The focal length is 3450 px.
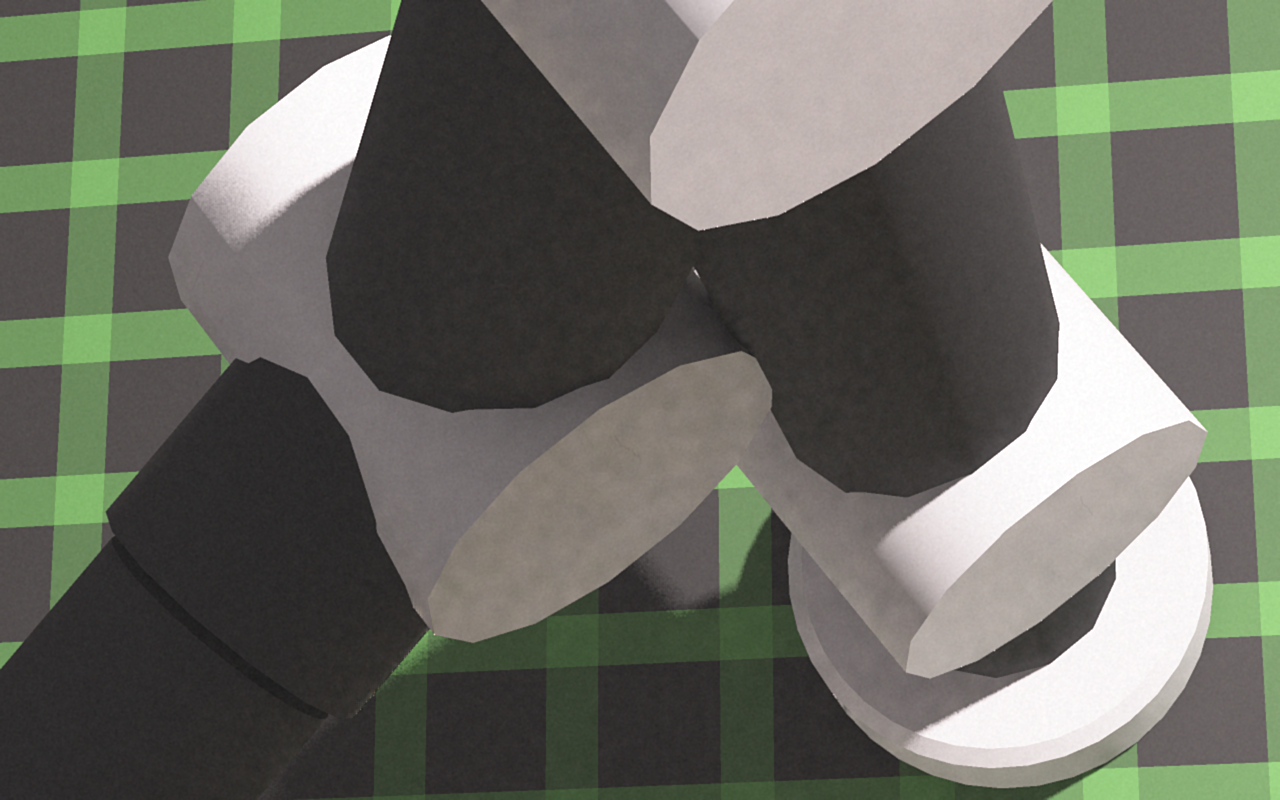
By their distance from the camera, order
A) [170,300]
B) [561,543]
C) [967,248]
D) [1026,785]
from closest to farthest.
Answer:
[967,248] < [561,543] < [1026,785] < [170,300]

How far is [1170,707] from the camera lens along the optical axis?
86.4cm

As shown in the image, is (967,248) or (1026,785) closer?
(967,248)

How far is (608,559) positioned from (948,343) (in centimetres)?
9.0

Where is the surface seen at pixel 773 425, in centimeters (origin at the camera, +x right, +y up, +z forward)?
(2.7, -0.5, 70.2)

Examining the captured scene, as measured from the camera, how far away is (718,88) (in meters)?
0.433

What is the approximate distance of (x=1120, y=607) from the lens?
83.8cm

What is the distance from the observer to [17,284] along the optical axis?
3.159 ft

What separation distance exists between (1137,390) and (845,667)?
0.178 metres

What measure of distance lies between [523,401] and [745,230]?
2.82 inches

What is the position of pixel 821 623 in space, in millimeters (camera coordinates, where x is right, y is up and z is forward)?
(45, -55, 852)

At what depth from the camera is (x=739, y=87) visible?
43.6 centimetres

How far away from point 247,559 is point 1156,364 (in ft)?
1.118

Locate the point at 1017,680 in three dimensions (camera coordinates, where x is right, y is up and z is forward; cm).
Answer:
(9.2, -6.8, 83.8)

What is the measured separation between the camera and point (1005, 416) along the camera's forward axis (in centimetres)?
66.0

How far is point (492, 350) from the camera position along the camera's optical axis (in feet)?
1.888

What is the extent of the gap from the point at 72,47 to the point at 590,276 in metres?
0.471

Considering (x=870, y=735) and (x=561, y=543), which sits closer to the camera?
(x=561, y=543)

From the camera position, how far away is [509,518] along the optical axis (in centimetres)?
61.1

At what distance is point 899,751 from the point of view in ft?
2.806

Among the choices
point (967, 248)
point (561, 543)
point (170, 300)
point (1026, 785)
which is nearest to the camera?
point (967, 248)
